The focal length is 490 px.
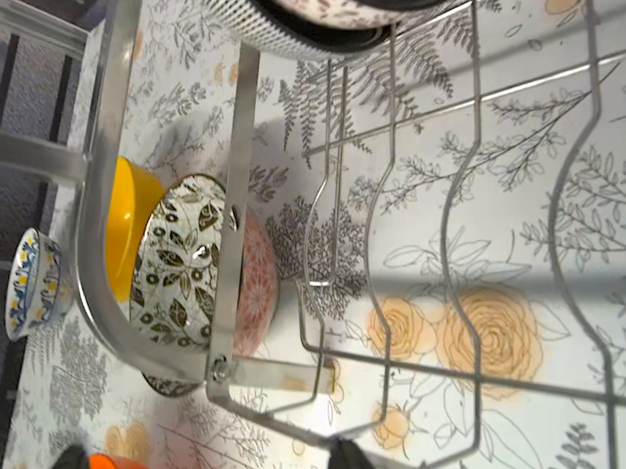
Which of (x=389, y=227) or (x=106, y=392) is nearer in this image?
(x=389, y=227)

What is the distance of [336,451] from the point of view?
0.322 feet

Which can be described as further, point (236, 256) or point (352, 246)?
point (352, 246)

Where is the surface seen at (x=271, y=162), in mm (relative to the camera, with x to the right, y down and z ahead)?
(-29, -44, 319)

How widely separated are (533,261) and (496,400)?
5.0 centimetres

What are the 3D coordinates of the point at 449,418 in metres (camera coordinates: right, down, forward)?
(0.050, 0.067, 0.220)

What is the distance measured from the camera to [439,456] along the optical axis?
221mm

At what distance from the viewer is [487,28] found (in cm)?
23.3

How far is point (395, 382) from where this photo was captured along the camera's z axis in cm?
23.8

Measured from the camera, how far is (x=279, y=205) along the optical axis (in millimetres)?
307

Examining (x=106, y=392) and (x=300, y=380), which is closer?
(x=300, y=380)

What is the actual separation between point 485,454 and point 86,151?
18.5cm

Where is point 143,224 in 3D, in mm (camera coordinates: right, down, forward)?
(-121, -6, 330)

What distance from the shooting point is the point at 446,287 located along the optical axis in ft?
0.745

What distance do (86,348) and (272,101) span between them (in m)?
0.321

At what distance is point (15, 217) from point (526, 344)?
0.679m

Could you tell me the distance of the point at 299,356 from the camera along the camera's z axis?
27.8 cm

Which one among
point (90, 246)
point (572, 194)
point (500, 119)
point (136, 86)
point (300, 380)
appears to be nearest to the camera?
point (90, 246)

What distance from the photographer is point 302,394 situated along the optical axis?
272 millimetres

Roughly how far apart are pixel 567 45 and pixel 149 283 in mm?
249

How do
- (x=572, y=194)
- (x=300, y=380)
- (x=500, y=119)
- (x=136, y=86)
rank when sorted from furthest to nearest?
(x=136, y=86) > (x=300, y=380) > (x=500, y=119) > (x=572, y=194)

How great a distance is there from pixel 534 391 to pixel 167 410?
251mm

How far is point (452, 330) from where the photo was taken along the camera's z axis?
224 mm
